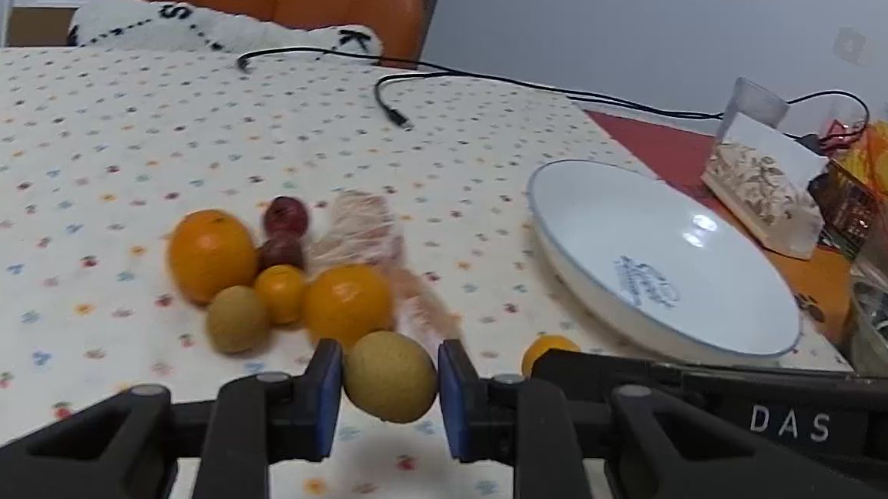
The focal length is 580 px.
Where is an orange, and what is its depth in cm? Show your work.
Position in the image: (213, 256)
Edge pixels: (170, 270), (250, 236)
Apparent span = √((250 - 170)² + (270 - 236)²) = 87 px
Physical span ≈ 3.8 cm
Depth = focal length · physical span / apparent span = 580 · 3.8 / 87 = 25.3 cm
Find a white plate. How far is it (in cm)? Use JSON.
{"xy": [654, 263], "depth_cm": 37.8}
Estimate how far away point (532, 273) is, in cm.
33.9
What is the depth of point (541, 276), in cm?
33.9
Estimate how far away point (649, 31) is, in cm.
111.0
